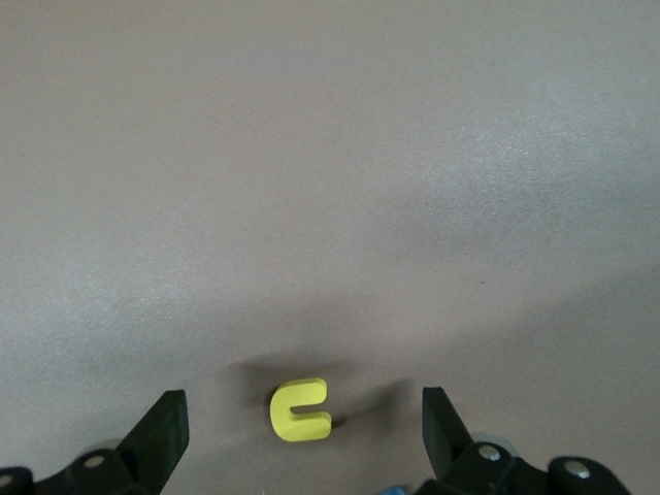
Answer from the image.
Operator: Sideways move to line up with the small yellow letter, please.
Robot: Left 6 mm.
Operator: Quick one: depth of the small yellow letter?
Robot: Roughly 166 mm.
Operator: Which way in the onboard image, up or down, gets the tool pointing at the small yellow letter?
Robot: Down.
